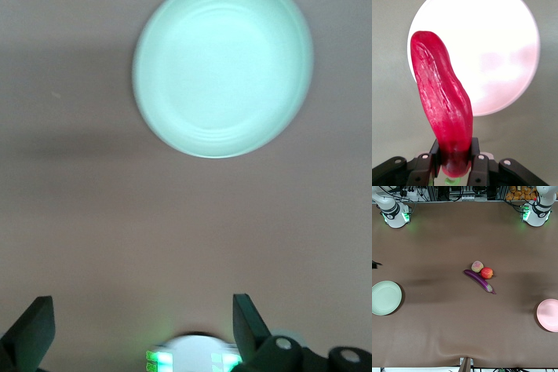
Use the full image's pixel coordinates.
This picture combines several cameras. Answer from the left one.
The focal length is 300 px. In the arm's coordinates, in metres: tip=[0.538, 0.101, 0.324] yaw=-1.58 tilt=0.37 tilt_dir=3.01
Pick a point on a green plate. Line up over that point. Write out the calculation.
Green plate: pixel (222, 75)
Where the gripper would land: (163, 130)
Error right in the picture ≈ 0.080 m
Error up in the picture ≈ 0.074 m
Picture right, in the arm's axes = (cos(yaw), sin(yaw)) = (cos(-1.58), sin(-1.58)) = (-0.009, -1.000)
Picture up, in the arm's axes = (-sin(yaw), cos(yaw)) = (1.000, -0.009)
Move = error right · picture right + error up · picture up = 0.080 · (-0.009, -1.000) + 0.074 · (1.000, -0.009) = (0.073, -0.081) m
Target = tip + move = (0.538, 0.101) + (0.073, -0.081) = (0.611, 0.020) m
Length of the move = √(0.073² + (-0.081)²) = 0.109 m
Already lined up (within 0.02 m)? 0.109 ≥ 0.02, so no
